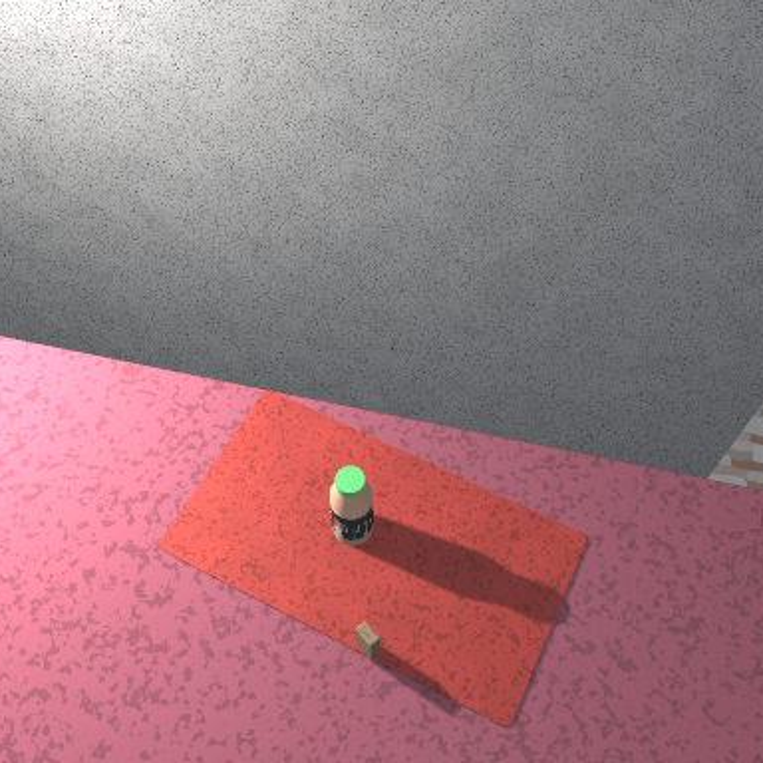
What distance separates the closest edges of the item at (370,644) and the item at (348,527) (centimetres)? 10.0cm
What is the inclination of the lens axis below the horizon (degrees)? 58°
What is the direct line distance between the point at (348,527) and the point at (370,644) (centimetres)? 12.6cm
